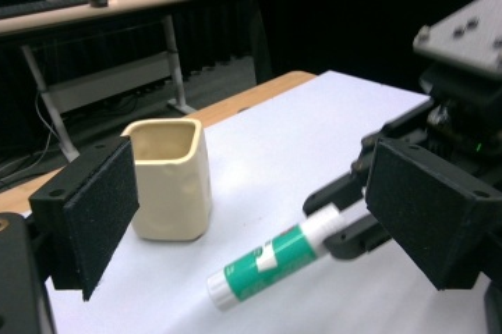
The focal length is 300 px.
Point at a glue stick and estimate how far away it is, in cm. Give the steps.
Location: (280, 255)
Edges: (212, 297), (342, 220)
Size in the image = sqrt((342 - 212)^2 + (297 - 220)^2) = 151 px
Real size: about 9.2 cm
Depth = focal length * real size / size in the image = 300 * 9.2 / 151 = 18.3 cm
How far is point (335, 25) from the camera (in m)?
1.411
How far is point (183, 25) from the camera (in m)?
2.313
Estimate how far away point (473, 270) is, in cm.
7.3
